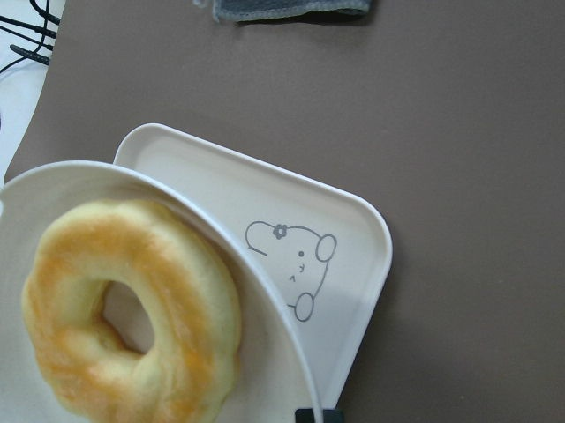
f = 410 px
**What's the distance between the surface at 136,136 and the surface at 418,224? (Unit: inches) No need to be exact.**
~9 inches

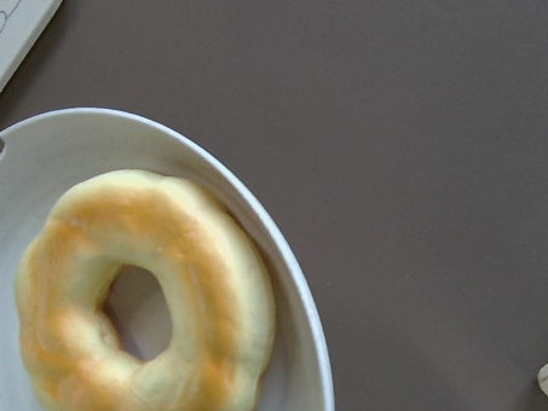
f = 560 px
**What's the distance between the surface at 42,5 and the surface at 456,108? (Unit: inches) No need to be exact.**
~12 inches

